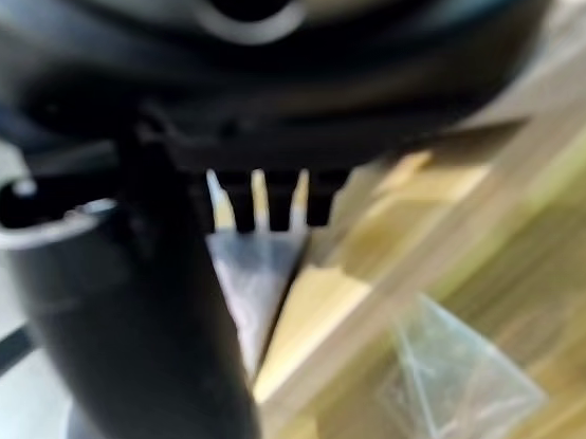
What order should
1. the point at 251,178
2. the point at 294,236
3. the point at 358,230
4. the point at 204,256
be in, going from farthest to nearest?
the point at 294,236
the point at 358,230
the point at 251,178
the point at 204,256

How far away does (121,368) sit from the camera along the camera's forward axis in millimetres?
63

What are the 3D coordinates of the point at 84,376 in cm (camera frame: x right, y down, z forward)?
(-4.3, 3.2, 6.2)

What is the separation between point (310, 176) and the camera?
109 millimetres

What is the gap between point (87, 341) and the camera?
5.9 centimetres

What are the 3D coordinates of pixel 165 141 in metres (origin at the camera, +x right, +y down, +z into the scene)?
(-0.024, -0.015, 0.060)

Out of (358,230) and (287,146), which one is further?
(358,230)

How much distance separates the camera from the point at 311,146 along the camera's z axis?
6.6cm

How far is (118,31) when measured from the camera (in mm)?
43

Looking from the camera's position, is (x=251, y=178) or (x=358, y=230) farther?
(x=358, y=230)

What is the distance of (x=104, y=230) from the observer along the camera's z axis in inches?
2.07

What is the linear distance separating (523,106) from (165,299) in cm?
10.3

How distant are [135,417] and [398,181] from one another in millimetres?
119

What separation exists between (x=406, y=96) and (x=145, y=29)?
0.04 meters

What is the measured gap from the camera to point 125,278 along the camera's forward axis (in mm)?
56

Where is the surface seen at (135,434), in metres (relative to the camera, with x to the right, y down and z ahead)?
(-0.037, 0.051, 0.072)

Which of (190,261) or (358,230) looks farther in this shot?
(358,230)

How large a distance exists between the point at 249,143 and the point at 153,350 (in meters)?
0.05

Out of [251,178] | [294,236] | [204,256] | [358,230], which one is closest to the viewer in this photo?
[204,256]

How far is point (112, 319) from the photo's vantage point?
0.06 m

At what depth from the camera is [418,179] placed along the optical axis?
0.12 m

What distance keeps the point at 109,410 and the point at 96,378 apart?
0.035 ft

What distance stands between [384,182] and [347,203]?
2.8 centimetres
